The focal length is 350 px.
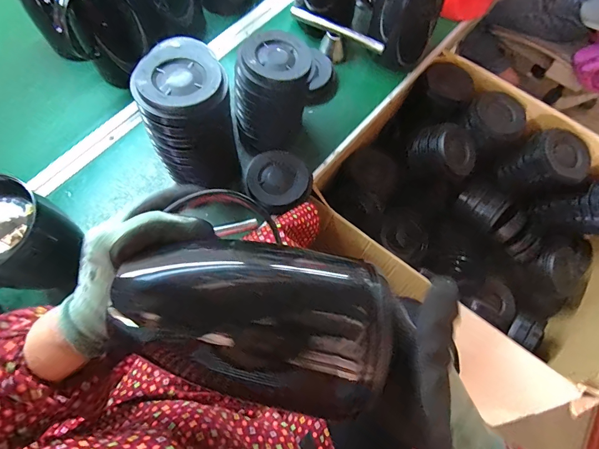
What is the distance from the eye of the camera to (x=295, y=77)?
0.538 m

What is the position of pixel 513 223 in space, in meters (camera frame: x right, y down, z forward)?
(0.458, -0.003, 0.755)

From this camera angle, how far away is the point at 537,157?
75.9 cm

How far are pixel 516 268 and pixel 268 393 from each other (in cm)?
73.2

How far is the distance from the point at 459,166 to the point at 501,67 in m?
0.931

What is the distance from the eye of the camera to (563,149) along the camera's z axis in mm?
731

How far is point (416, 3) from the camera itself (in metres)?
0.636

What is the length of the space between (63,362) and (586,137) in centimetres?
99.4

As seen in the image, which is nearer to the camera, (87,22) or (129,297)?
(129,297)

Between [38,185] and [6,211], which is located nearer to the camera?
[6,211]

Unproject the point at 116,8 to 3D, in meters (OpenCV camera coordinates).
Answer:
(-0.346, -0.408, 0.654)

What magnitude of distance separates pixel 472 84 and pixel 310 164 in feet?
1.402

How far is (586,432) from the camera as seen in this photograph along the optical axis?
118.1cm

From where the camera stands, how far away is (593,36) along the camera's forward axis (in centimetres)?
104.3

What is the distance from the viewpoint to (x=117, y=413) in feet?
1.336

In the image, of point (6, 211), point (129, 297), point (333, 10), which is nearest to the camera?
point (129, 297)

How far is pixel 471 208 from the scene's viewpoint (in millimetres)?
788

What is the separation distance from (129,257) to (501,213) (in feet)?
2.463

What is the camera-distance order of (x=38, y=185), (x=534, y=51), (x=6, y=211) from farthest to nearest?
(x=534, y=51) → (x=38, y=185) → (x=6, y=211)

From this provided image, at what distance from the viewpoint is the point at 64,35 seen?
1.871ft

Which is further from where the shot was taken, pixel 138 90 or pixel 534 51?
pixel 534 51

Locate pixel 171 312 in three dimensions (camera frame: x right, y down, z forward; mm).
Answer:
(-104, 71, 283)

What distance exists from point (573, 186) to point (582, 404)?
0.443m
